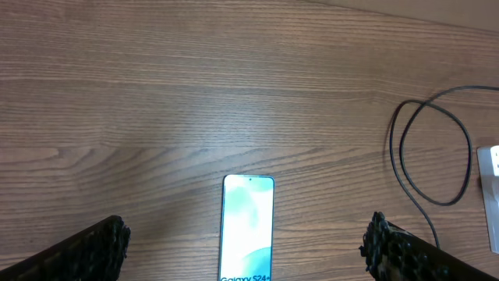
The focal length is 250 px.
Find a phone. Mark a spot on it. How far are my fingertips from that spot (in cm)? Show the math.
Where the fingertips would meet: at (247, 230), depth ~ 9.5 cm
Phone: at (248, 190), depth ~ 36.6 cm
Ahead = object depth - fingertip depth = 36.6 - 9.5 = 27.1 cm
Right of the fingertips ~ -0.2 cm
Down from the fingertips ~ 3.7 cm
Straight-line distance = sqrt(ahead**2 + right**2 + down**2) = sqrt(27.1**2 + (-0.2)**2 + 3.7**2) = 27.4 cm
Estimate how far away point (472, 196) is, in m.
0.491
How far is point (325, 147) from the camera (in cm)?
41.7
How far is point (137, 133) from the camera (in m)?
0.344
